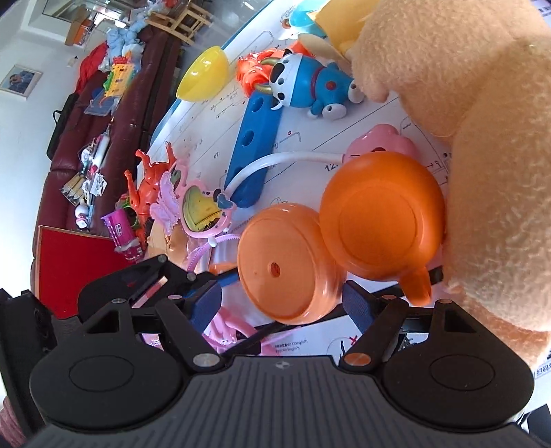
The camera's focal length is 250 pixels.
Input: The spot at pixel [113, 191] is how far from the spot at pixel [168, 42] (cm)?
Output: Roughly 171.8 centimetres.
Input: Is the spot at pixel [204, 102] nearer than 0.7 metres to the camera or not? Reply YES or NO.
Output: YES
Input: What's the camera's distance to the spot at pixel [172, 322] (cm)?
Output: Somewhere near 7.2 centimetres.
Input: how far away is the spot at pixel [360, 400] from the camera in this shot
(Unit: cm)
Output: Depth: 4.2 centimetres.
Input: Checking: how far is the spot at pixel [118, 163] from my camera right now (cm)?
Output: The depth is 120.4 centimetres.
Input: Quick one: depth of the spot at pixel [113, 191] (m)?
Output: 1.129 metres.
